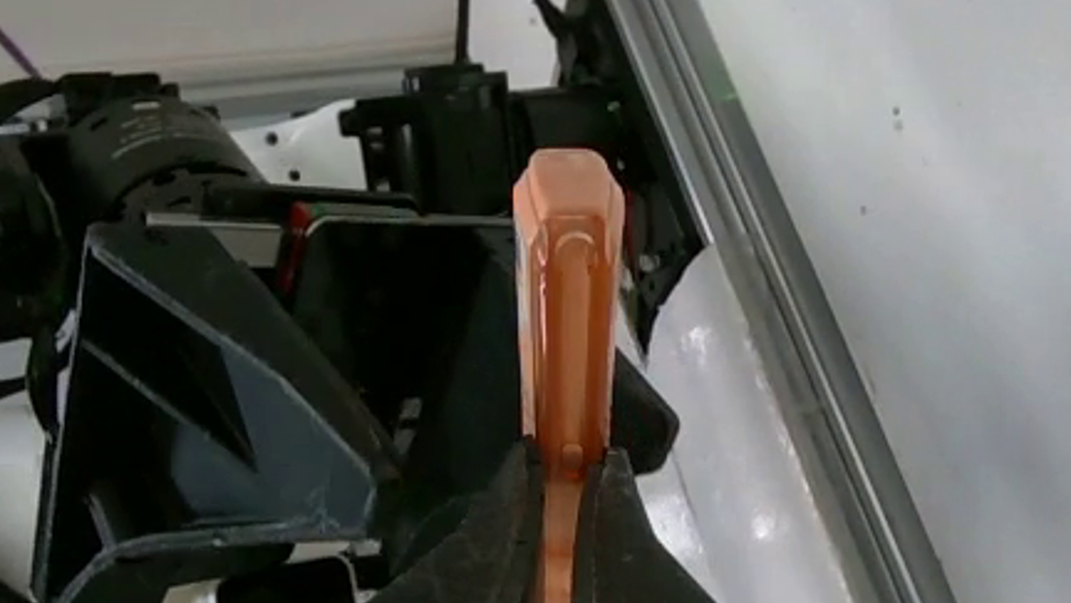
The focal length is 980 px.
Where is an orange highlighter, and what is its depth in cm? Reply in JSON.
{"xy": [568, 197], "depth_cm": 12.4}
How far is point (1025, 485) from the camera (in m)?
0.318
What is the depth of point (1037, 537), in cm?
31.6
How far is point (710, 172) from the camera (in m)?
0.482
